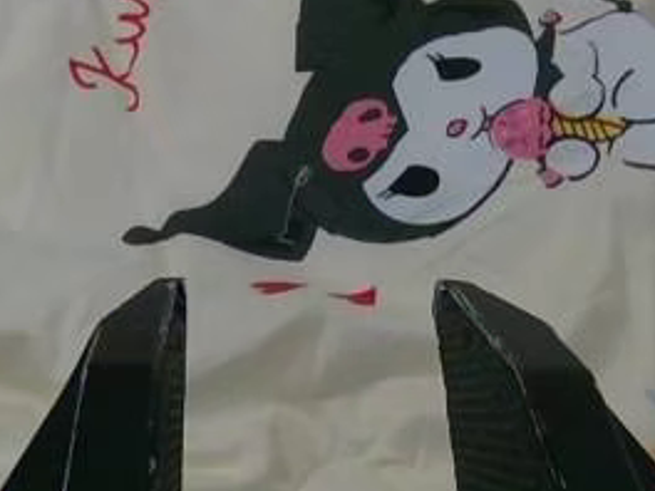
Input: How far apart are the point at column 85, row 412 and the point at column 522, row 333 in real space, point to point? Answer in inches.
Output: 1.7 in.
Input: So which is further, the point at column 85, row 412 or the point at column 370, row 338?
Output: The point at column 370, row 338.
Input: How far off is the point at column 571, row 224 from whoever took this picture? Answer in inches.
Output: 16.9 in.
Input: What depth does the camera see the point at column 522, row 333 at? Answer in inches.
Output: 4.0 in.
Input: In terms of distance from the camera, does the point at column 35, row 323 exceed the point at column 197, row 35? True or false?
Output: False.
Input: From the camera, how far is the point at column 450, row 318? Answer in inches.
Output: 4.6 in.
